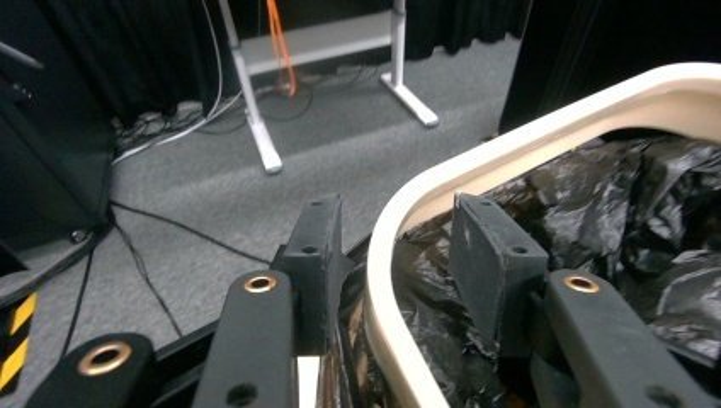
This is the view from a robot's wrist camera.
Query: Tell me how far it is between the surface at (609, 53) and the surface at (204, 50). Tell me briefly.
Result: About 1.56 metres apart.
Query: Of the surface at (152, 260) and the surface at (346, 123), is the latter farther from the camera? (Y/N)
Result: Y.
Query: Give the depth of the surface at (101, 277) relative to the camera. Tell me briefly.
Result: Estimated at 1.21 metres.
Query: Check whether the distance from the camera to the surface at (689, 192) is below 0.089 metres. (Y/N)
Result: N.
